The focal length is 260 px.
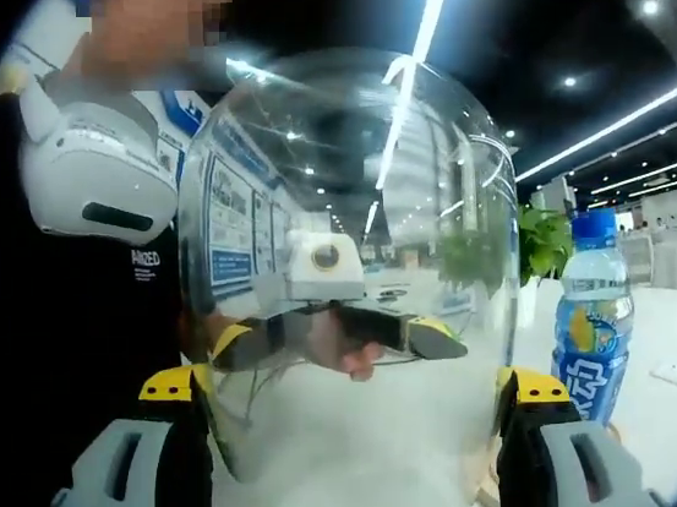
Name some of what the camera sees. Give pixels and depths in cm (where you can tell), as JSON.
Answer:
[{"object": "green plant", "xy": [547, 243], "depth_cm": 40.7}, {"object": "bottle", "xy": [591, 323]}]

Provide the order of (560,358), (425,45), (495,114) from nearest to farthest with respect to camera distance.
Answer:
1. (560,358)
2. (425,45)
3. (495,114)

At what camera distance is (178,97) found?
1526mm

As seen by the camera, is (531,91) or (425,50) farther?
(531,91)

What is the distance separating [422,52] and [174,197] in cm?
229.5

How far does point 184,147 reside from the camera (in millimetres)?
1732

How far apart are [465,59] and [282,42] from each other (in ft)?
6.00

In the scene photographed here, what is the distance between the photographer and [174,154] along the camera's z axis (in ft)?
5.27

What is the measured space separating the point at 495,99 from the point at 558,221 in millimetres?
2944

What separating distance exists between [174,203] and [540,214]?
2.161ft

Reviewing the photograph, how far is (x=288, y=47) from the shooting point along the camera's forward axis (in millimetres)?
1856

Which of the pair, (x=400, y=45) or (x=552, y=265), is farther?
(x=400, y=45)

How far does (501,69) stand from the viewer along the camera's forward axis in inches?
71.14

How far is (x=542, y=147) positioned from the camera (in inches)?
113.35

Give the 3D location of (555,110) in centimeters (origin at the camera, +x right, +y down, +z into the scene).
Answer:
(277.7, -184.0, 206.9)

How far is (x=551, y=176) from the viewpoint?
3.53 meters

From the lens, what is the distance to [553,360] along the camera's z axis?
0.452 ft

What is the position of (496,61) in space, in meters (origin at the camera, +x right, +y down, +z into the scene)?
(1.587, -1.965, 1.731)
